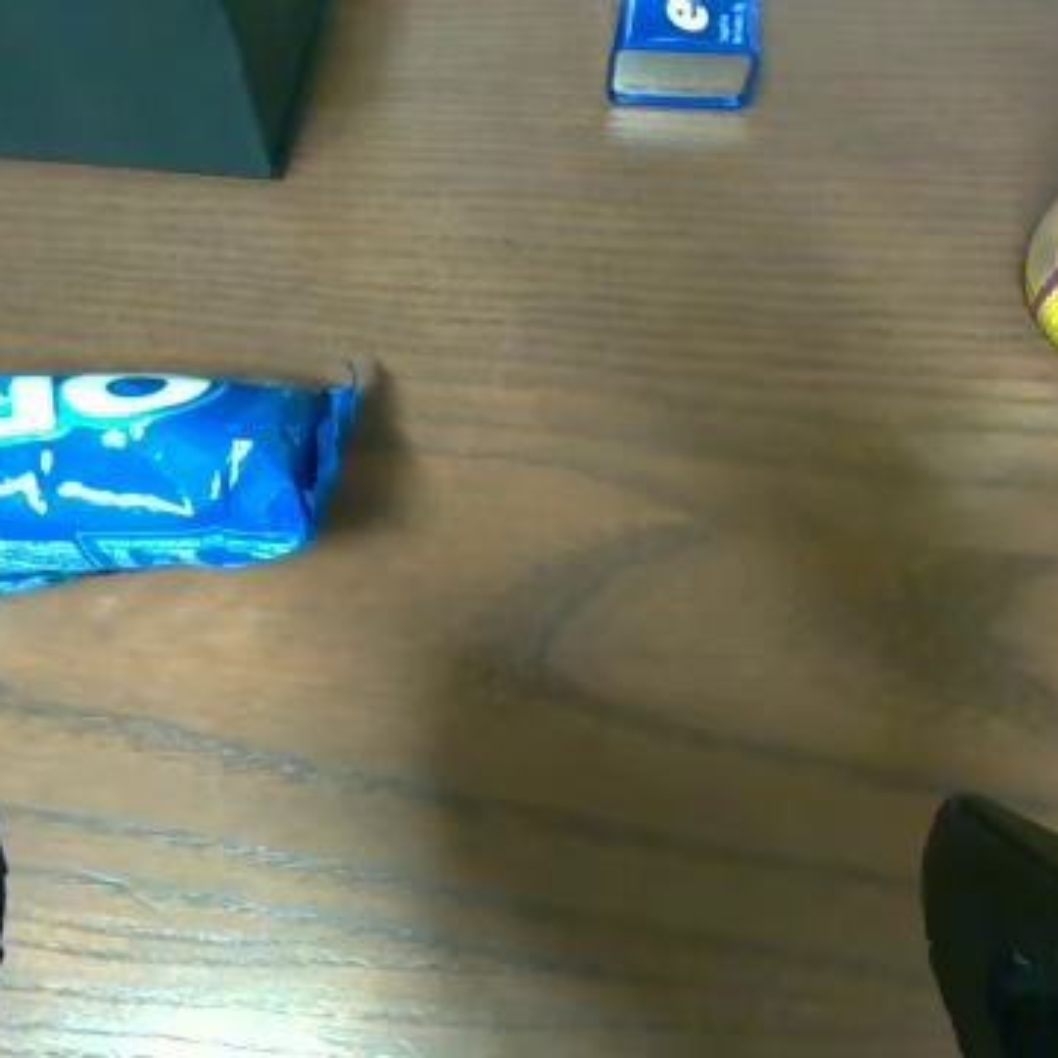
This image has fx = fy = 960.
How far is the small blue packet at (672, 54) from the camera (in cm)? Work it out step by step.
Physical size ≈ 3.7 cm
Opposite edges: (612, 54), (756, 54)
Size in pixels = 756 − 612 = 144 px
Distance = focal length × physical size / size in pixels = 960 × 3.7 / 144 = 24.7 cm
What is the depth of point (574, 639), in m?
0.210
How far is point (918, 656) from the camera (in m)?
0.205
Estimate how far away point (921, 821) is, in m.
0.192
